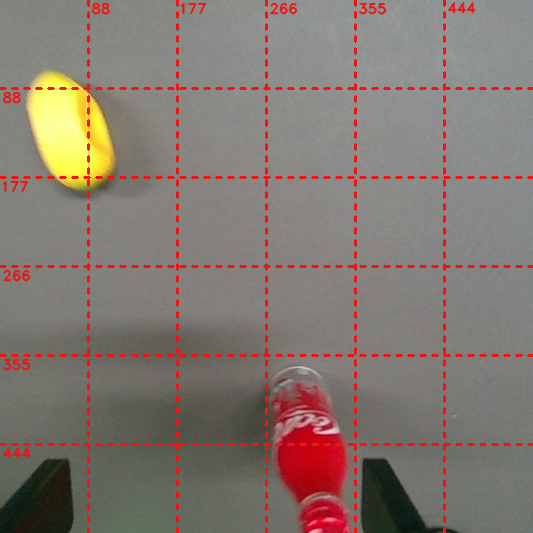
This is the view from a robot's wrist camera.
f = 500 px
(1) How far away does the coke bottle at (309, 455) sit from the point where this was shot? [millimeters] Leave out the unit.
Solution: 314
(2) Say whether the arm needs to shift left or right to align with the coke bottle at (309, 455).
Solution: right
